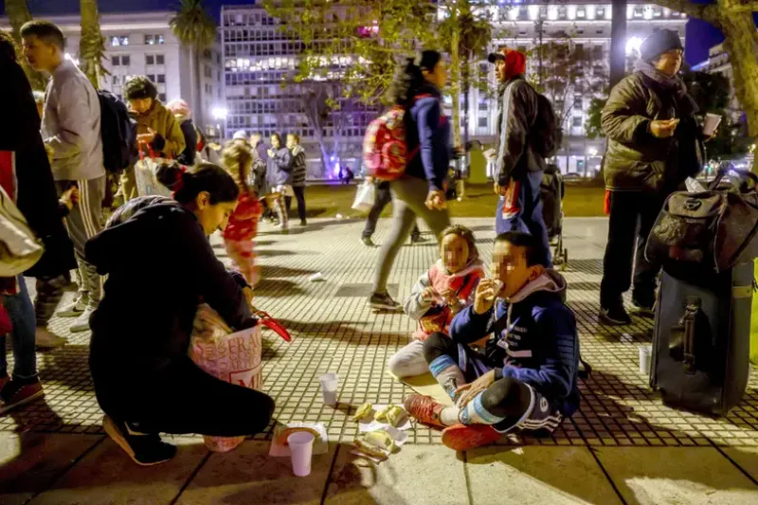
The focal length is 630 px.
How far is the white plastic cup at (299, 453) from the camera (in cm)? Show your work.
Endpoints: (301, 430), (301, 477)
Physical size ≈ 19.4 cm
Size in pixels = 477 - 430 = 47 px
Distance = focal length × physical size / size in pixels = 630 × 19.4 / 47 = 260.0 cm
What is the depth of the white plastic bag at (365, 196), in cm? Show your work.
Endpoints: (370, 180), (360, 212)
Physical size ≈ 32.9 cm
Size in pixels = √((370 - 360)² + (212 - 180)²) = 34 px
Distance = focal length × physical size / size in pixels = 630 × 32.9 / 34 = 609.6 cm
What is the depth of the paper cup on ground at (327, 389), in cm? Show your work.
Endpoints: (327, 372), (333, 406)
Physical size ≈ 18.6 cm
Size in pixels = √((333 - 327)² + (406 - 372)²) = 35 px
Distance = focal length × physical size / size in pixels = 630 × 18.6 / 35 = 334.8 cm
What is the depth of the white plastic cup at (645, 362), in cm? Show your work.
Endpoints: (645, 345), (645, 375)
Physical size ≈ 18.2 cm
Size in pixels = 375 - 345 = 30 px
Distance = focal length × physical size / size in pixels = 630 × 18.2 / 30 = 382.2 cm
